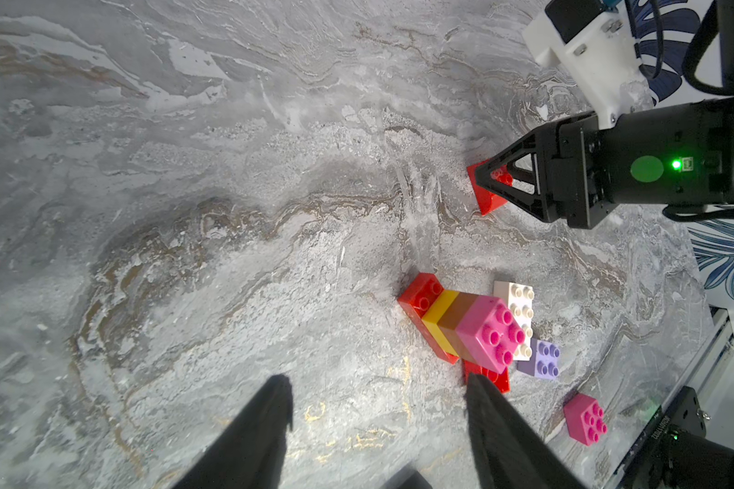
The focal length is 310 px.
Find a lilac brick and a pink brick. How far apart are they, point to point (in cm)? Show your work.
Lilac brick: at (543, 368), depth ≈ 29.1 cm
Pink brick: at (583, 412), depth ≈ 31.2 cm
Difference in the image plane ≈ 7.4 cm
Depth difference = 31.2 − 29.1 = 2.1 cm
Total distance = √(difference in the image plane² + depth difference²) = √(7.4² + 2.1²) = 7.7 cm
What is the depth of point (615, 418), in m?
0.366
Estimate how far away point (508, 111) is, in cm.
33.3
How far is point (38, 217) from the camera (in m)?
0.158
